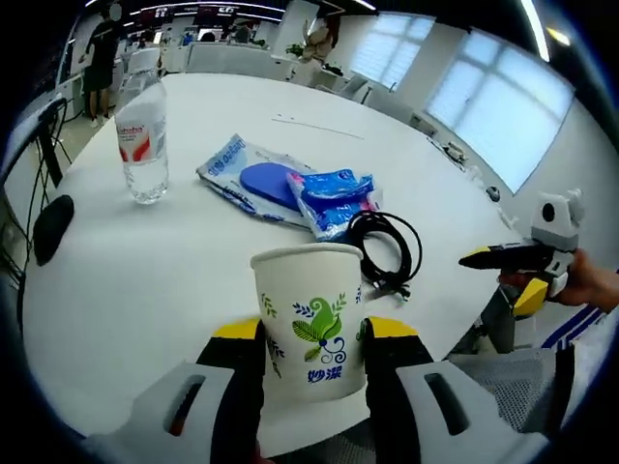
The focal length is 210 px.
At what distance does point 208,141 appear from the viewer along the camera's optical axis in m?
0.299

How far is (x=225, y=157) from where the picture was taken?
25.2 cm

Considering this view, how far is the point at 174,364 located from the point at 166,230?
5.39 inches

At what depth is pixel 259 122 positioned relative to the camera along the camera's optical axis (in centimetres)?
40.8

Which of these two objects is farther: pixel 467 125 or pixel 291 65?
pixel 291 65

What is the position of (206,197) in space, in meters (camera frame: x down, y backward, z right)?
(-0.041, -0.225, -0.134)

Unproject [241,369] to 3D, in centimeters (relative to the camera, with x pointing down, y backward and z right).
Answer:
(5.4, -6.2, -2.9)

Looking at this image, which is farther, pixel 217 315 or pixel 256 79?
pixel 256 79

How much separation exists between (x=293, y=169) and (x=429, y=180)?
0.500 meters

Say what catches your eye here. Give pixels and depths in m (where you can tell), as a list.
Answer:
- standing person (100, 63)
- round white table (145, 280): 0.137 m

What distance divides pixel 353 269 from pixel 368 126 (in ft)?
2.546

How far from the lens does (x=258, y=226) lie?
0.228m

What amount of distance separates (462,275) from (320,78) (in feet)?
11.074

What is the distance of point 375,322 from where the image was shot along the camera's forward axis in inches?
3.79

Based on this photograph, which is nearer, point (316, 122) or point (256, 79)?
point (316, 122)

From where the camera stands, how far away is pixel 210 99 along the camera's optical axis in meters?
0.431

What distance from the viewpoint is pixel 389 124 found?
94.4cm

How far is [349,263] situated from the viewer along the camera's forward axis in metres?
0.100
